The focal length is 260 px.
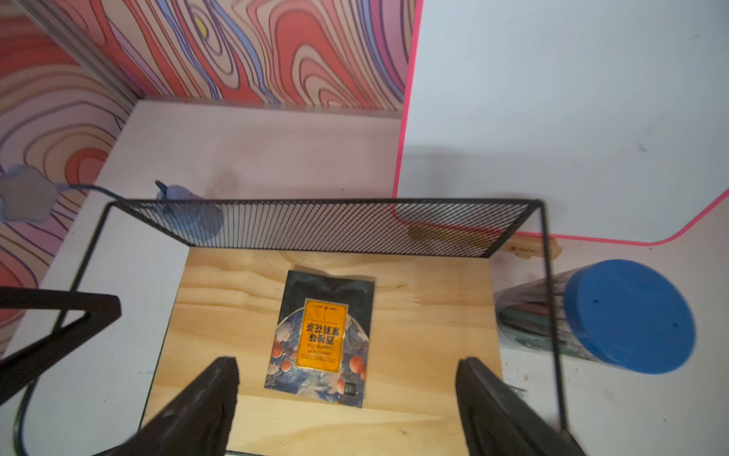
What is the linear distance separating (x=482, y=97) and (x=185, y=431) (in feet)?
1.009

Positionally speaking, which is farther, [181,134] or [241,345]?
[181,134]

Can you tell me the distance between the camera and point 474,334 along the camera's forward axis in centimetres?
20.3

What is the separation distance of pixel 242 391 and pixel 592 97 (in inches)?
15.72

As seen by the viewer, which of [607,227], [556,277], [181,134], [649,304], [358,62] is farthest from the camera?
[181,134]

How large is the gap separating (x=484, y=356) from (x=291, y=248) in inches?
7.24

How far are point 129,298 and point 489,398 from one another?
1.729ft

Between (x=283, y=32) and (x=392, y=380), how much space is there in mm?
493

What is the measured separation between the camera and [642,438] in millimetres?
302

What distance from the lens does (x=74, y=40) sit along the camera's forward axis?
1.550 ft

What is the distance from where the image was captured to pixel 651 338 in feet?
0.527

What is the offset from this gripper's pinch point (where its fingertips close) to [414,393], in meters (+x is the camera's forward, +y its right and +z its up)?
(0.098, 0.046, -0.066)

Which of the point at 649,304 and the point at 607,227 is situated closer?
the point at 649,304

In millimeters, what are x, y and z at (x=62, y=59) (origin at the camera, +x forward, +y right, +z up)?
(467, -533, 288)

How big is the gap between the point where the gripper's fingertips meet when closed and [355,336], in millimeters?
121

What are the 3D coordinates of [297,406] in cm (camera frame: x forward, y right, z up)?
(20.0, -4.3, -13.0)

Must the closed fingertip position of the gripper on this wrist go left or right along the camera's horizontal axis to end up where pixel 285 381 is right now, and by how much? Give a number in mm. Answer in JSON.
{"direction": "left", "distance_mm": 55}

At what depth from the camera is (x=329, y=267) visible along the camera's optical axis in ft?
0.778

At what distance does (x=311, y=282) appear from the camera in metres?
0.230

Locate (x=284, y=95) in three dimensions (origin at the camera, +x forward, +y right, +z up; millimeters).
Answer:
(533, -144, 258)

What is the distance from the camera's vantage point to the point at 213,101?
550 millimetres

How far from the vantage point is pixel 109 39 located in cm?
48.4

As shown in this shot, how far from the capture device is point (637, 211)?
310 millimetres

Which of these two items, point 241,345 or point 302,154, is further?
point 302,154

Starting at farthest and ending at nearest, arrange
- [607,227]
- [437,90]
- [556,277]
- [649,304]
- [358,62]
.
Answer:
[358,62] → [607,227] → [437,90] → [556,277] → [649,304]

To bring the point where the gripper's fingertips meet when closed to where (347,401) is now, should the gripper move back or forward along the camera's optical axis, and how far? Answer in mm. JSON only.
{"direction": "forward", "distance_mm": 101}

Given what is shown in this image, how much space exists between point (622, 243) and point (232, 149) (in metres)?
0.630
